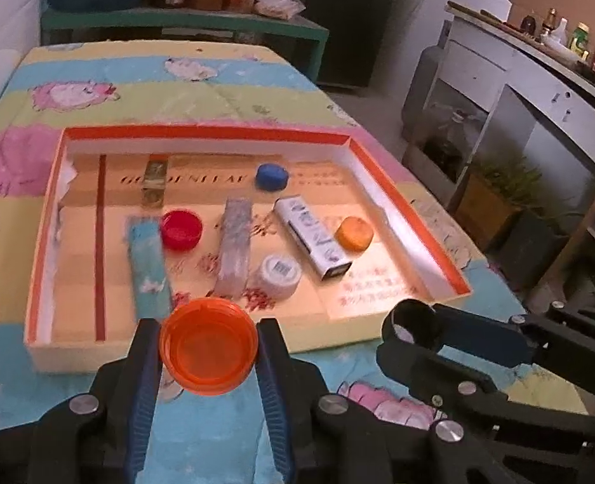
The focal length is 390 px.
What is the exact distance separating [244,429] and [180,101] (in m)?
0.402

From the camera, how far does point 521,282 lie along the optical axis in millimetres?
1221

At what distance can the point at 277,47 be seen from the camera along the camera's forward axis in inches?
85.13

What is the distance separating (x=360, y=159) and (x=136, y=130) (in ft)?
0.754

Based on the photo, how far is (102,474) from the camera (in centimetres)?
5.6

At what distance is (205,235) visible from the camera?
282 mm

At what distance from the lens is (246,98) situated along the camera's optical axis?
51.0 centimetres

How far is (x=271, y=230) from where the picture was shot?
30.9 cm

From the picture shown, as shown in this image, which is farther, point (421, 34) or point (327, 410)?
point (421, 34)

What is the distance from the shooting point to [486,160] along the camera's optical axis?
1361 mm

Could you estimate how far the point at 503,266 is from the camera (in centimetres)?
130.0

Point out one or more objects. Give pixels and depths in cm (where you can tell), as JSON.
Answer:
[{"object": "orange bottle cap", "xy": [209, 345], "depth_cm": 11.4}, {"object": "counter", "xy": [564, 91]}, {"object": "orange-rimmed box", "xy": [384, 183], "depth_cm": 37.6}]

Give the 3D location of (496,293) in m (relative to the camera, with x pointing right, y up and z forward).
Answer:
(0.198, -0.050, 0.345)

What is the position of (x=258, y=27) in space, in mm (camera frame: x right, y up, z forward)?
(-84, 592, 964)

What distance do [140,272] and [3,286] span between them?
3.72 inches

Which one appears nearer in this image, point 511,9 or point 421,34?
point 511,9

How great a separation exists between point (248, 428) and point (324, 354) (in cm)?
6.9

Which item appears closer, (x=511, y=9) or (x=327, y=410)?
(x=327, y=410)
